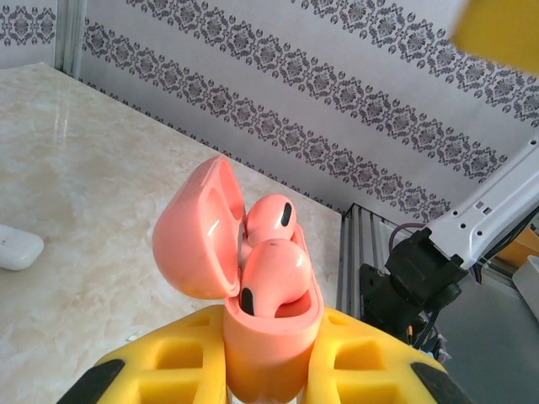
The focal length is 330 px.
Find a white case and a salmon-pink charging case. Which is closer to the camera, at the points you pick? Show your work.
White case: pixel (17, 247), depth ~ 32.5 cm
Salmon-pink charging case: pixel (268, 337), depth ~ 6.3 cm
Comparison: 6.3 < 32.5
Answer: salmon-pink charging case
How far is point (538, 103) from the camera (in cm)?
58.4
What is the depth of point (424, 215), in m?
0.729
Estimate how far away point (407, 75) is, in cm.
60.9
